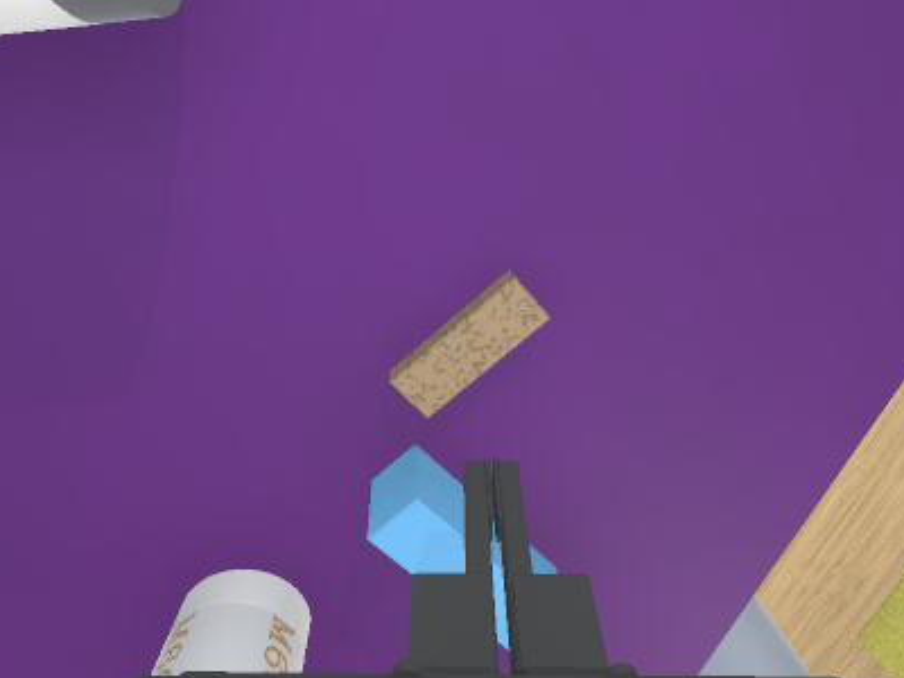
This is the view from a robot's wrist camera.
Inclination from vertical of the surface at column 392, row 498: 0 degrees
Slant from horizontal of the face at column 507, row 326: 0 degrees
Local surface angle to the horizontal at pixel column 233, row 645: 90 degrees
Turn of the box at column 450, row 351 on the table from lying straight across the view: 41 degrees
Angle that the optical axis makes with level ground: 66 degrees
